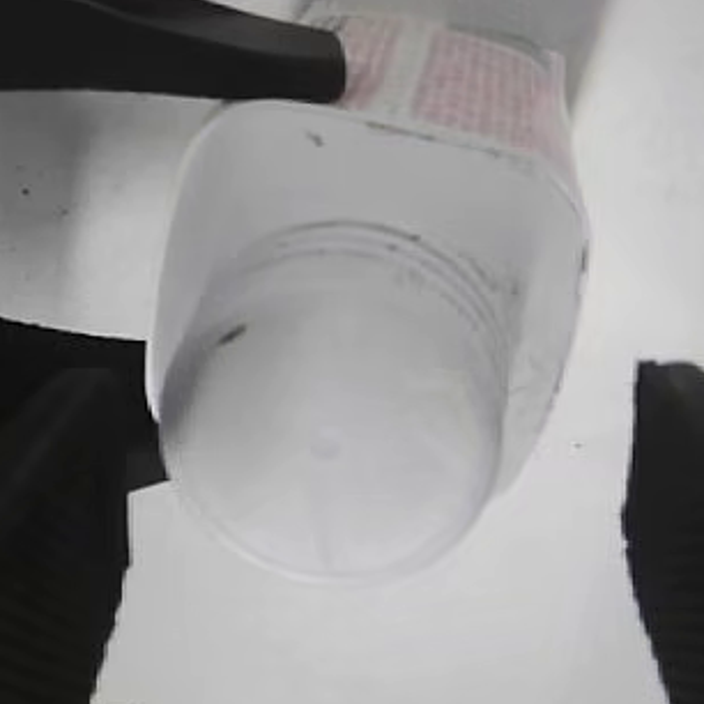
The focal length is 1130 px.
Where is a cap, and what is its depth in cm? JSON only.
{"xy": [341, 438], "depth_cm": 12.6}
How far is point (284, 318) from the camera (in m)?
0.12
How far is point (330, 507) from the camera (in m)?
0.13
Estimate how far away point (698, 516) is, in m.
0.10
